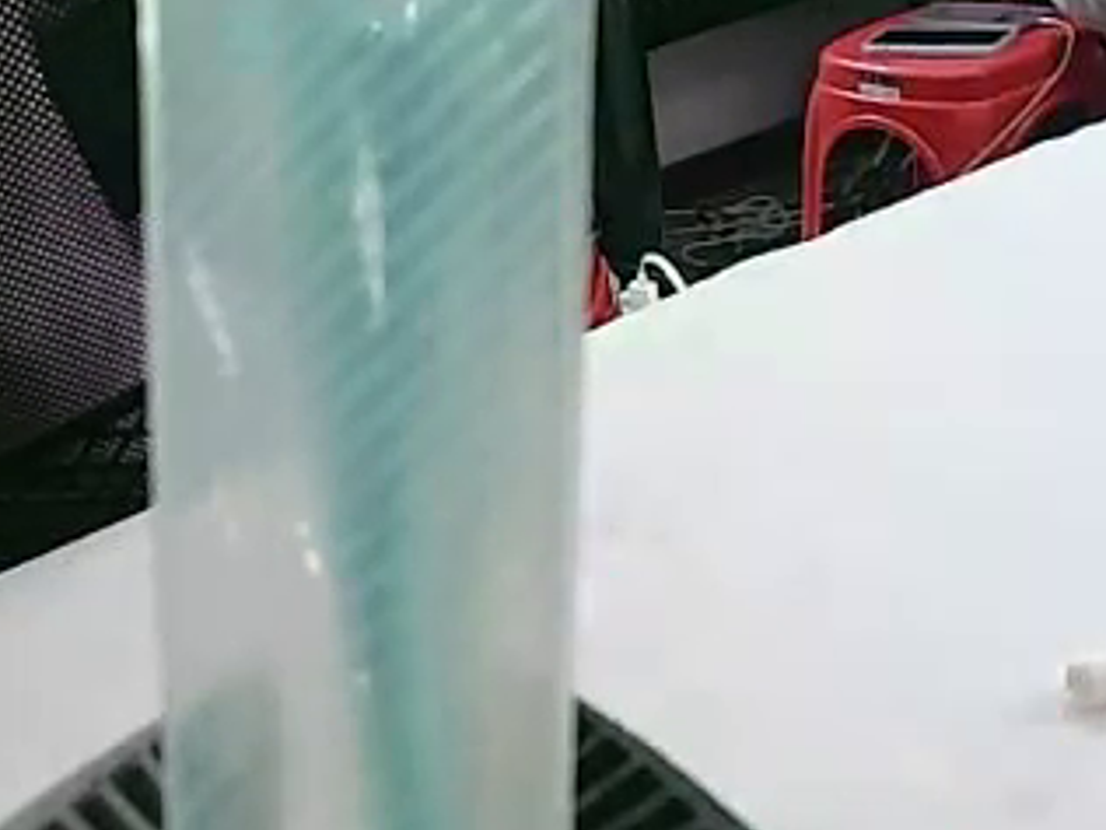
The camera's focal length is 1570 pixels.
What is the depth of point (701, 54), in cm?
255.7
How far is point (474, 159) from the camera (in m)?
0.127
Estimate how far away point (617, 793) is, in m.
0.142
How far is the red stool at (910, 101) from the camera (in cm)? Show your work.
True span ≈ 36.7 cm
Endpoints: (805, 145), (1080, 32)
Span in pixels = √((1080 − 805)² + (145 − 32)²) = 297 px
Depth = focal length × true span ÷ span in pixels = 1570 × 36.7 ÷ 297 = 194.0 cm
